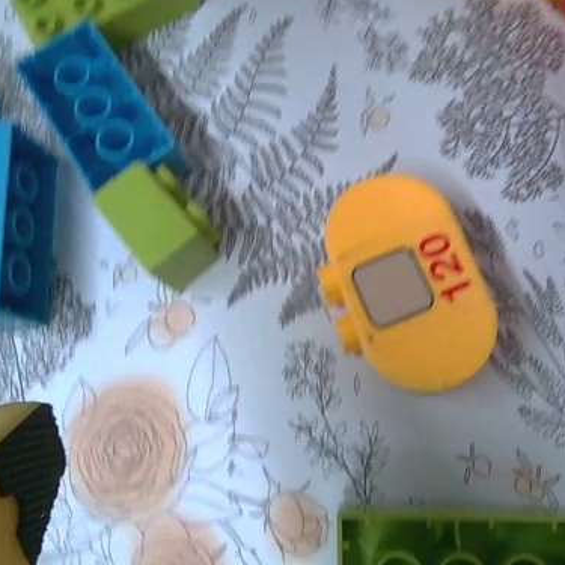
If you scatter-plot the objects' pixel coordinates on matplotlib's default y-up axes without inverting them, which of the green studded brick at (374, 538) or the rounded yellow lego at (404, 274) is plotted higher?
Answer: the green studded brick
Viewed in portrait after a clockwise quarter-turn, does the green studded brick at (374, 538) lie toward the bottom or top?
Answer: bottom
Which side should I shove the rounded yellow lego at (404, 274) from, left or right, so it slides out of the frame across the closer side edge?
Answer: left
